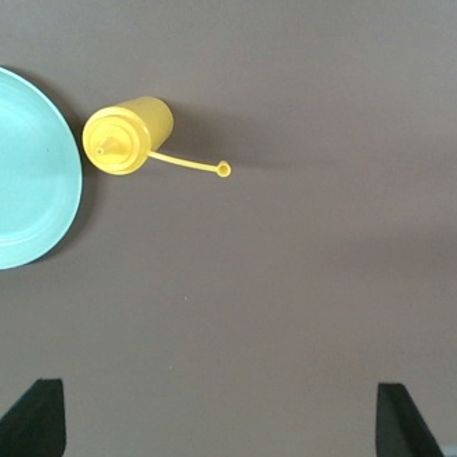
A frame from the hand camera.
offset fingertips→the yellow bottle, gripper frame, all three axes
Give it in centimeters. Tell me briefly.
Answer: Looks like 7.9 cm left, 8.0 cm up and 20.8 cm forward.
